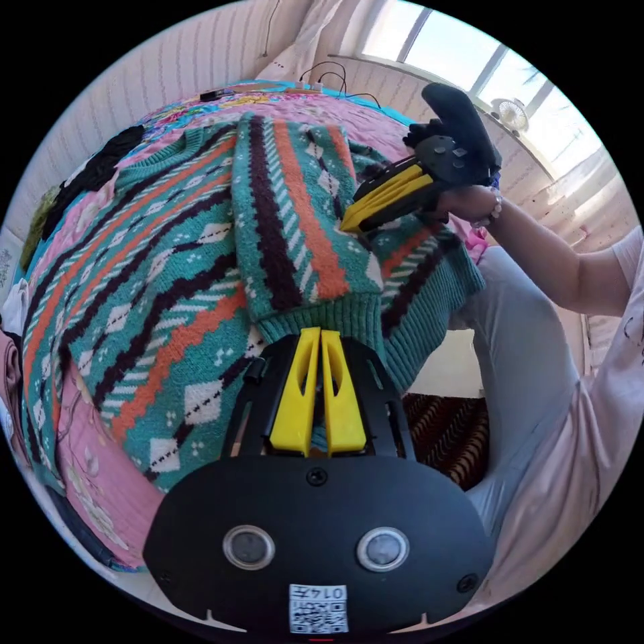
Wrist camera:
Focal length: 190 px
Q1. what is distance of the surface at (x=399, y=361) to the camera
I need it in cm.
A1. 18.5 centimeters

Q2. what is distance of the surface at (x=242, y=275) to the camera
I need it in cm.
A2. 15.6 centimeters

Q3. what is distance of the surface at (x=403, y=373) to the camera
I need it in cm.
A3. 18.7 centimeters

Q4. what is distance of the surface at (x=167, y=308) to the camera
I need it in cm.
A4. 13.0 centimeters

